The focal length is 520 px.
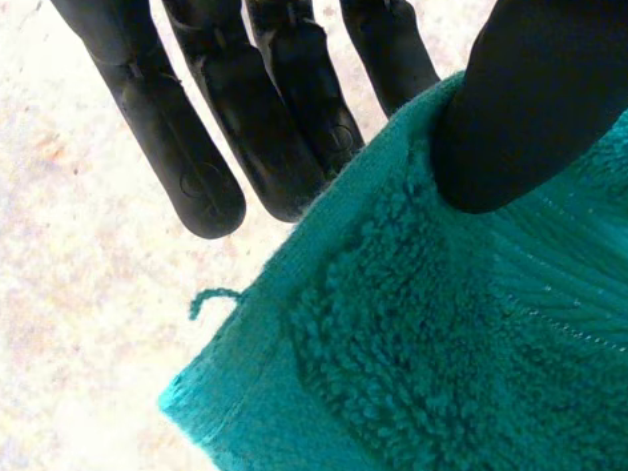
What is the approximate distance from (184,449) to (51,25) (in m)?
0.505

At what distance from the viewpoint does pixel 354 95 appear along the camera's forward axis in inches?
25.77

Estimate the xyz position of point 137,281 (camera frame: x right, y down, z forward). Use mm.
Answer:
(-200, 52, 614)

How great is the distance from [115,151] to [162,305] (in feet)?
0.607

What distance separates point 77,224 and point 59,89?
0.499ft

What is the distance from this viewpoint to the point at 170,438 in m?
0.622

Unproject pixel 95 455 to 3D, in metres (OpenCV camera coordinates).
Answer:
(-0.244, 0.247, 0.608)

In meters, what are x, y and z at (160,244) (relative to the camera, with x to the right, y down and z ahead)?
(-0.176, 0.010, 0.617)

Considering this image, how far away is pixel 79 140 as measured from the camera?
0.601 m

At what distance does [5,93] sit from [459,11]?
21.96 inches

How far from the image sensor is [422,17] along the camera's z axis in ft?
2.190

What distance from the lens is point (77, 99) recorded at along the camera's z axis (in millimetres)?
601

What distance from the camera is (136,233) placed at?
613mm

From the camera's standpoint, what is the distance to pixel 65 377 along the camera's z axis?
1.976ft

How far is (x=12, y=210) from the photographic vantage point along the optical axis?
1.941 ft

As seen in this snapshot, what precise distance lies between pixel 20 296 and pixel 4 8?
317 mm

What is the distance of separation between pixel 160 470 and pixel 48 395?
150 millimetres

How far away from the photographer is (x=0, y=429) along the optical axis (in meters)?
0.593
